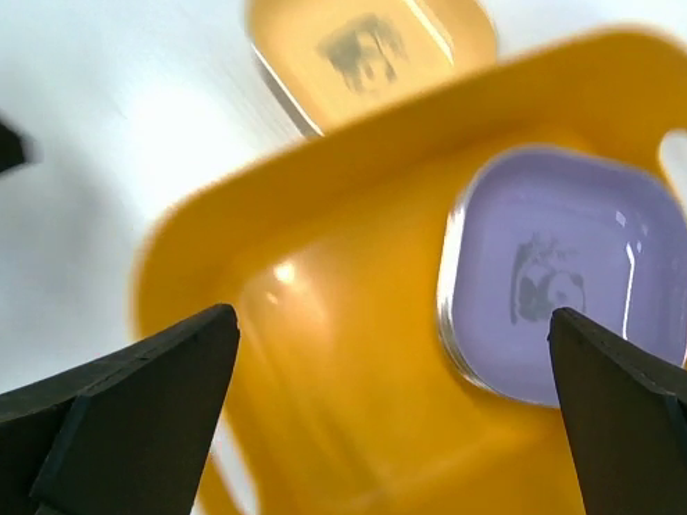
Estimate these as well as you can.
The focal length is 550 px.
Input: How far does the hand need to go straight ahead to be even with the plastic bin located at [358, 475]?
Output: About 2.6 centimetres
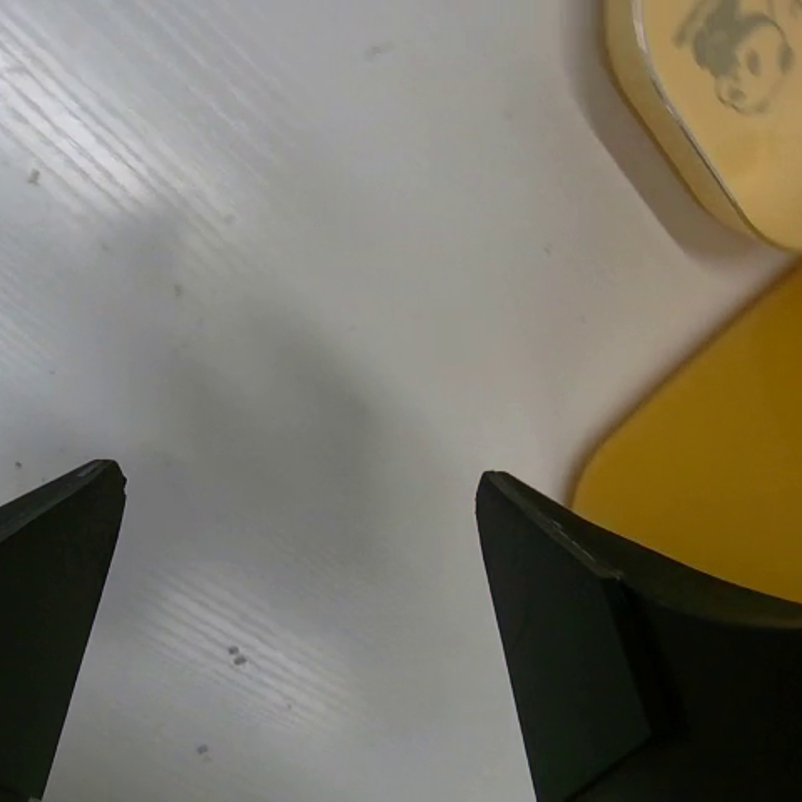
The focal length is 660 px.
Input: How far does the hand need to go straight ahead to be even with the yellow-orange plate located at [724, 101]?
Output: About 15.7 centimetres
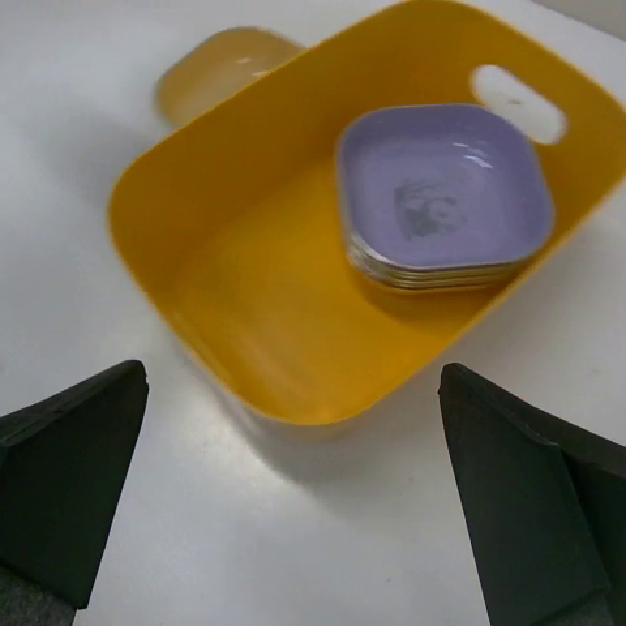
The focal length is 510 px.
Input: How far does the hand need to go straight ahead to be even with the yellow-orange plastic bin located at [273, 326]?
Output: About 15.7 centimetres
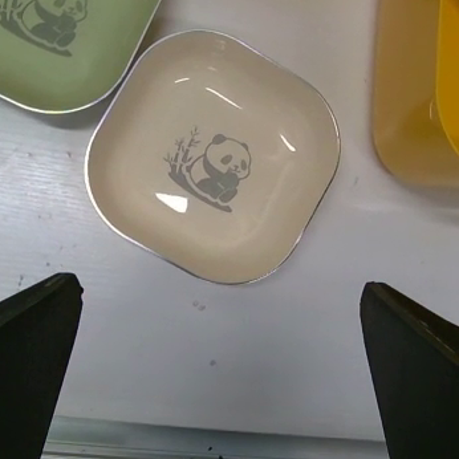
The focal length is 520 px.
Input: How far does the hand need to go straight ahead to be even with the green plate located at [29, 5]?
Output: About 24.7 centimetres
